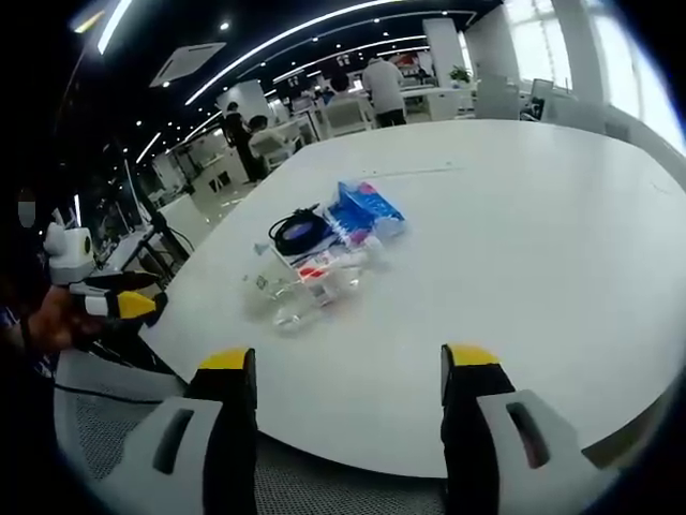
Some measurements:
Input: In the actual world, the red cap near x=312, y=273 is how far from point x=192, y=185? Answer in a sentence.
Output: A straight line from the red cap near x=312, y=273 to point x=192, y=185 would be 6.10m long.
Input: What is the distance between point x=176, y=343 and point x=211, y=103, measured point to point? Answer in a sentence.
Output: The actual distance between point x=176, y=343 and point x=211, y=103 is close to 6.37m.
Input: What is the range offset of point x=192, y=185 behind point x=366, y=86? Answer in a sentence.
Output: The depth offset of point x=192, y=185 relative to point x=366, y=86 is 2.47m.
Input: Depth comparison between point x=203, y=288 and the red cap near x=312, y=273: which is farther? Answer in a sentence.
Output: Comparing how far point x=203, y=288 and the red cap near x=312, y=273 are from the camera, the farther is point x=203, y=288.
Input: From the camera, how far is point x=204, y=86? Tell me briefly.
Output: Looking through the camera, point x=204, y=86 is about 3.48m away.
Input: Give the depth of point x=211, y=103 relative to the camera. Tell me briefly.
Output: Point x=211, y=103 sits 4.10m from the camera.
